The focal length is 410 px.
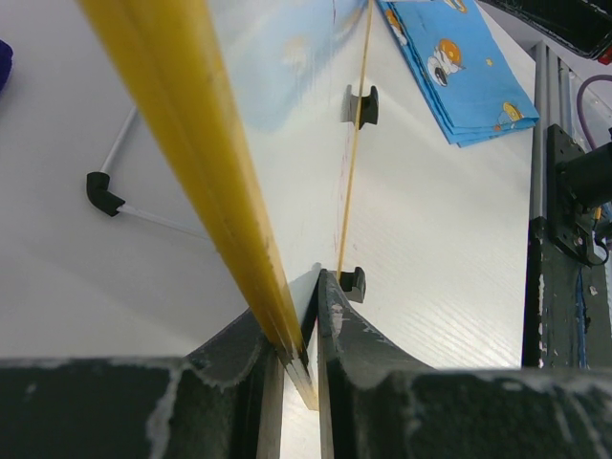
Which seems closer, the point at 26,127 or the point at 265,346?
the point at 265,346

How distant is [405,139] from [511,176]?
0.158 meters

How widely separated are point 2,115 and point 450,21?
47.5 cm

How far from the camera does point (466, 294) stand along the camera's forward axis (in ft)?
1.136

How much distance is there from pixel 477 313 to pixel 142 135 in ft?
0.952

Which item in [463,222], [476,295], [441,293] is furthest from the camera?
[463,222]

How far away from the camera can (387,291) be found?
0.302 m

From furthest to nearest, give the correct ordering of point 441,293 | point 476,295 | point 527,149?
1. point 527,149
2. point 476,295
3. point 441,293

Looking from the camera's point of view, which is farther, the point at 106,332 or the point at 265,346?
the point at 106,332

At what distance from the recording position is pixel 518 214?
1.433ft

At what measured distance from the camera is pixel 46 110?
0.224m

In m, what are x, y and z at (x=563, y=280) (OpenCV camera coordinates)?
(0.270, 0.053, 0.429)

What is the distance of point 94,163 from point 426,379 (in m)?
0.237

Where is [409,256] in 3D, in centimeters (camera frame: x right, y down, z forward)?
(8.2, 2.2, 32.7)

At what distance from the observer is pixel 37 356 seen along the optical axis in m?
0.182

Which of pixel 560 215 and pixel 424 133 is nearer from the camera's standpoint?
pixel 424 133

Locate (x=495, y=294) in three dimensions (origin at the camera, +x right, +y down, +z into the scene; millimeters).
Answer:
(169, 57, 367)

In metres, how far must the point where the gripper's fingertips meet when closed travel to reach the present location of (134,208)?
0.124

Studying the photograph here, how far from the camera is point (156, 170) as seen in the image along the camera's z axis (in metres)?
0.244

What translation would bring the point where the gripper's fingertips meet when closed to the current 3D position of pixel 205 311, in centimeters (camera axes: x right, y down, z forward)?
(-5.4, 2.6, 7.9)

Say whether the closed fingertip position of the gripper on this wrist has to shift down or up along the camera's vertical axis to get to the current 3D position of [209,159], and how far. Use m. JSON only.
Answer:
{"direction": "up", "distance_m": 0.027}

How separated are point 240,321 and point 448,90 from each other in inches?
16.37

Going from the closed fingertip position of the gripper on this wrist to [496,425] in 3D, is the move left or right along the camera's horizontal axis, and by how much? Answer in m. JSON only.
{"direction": "right", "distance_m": 0.016}

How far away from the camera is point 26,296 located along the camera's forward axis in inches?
7.42

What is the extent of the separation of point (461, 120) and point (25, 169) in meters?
0.386

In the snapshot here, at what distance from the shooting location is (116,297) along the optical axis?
0.208 m

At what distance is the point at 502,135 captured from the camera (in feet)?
1.583
